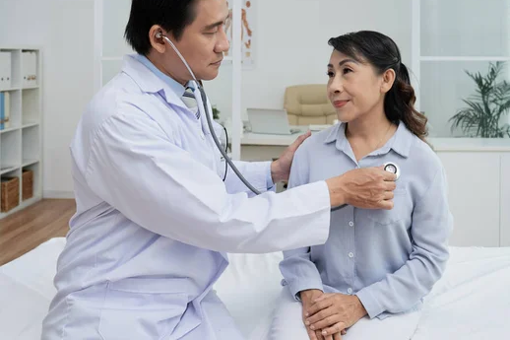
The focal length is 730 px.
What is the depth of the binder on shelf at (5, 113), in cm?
541.8
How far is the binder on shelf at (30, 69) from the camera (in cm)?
578.9
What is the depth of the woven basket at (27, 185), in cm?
573.4
